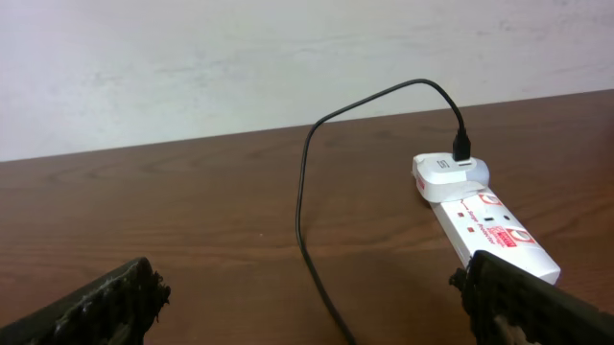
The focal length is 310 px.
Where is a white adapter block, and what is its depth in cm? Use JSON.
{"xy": [481, 225], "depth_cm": 29.7}
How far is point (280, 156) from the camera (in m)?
0.52
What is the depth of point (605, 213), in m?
0.32
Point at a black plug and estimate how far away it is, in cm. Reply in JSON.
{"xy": [461, 147], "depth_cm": 33.3}
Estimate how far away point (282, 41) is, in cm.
53.7
